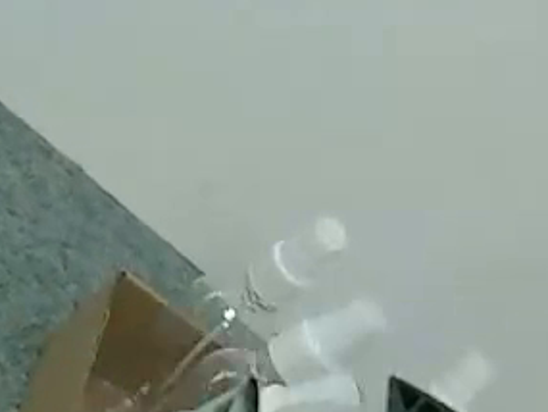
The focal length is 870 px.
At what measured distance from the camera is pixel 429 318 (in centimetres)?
54.3

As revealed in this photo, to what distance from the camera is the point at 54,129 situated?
53.1 cm

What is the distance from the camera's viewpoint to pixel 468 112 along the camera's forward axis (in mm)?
487

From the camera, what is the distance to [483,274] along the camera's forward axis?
0.524 m

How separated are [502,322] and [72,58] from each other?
29.8cm

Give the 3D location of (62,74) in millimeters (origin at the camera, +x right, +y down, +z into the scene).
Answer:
(-117, -72, 519)

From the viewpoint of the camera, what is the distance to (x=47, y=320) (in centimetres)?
42.7

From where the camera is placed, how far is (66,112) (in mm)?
528

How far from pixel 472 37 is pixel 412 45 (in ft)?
0.105

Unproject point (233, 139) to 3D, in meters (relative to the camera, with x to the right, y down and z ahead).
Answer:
(-0.023, -0.038, 0.517)

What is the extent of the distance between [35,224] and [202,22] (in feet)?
0.458

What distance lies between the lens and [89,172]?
0.540 meters

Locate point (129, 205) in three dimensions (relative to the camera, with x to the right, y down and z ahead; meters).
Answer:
(-0.087, 0.000, 0.547)

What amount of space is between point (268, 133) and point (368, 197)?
69 mm

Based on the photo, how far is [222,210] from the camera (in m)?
0.539

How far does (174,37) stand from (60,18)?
6.2 cm

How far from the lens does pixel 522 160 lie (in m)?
0.492
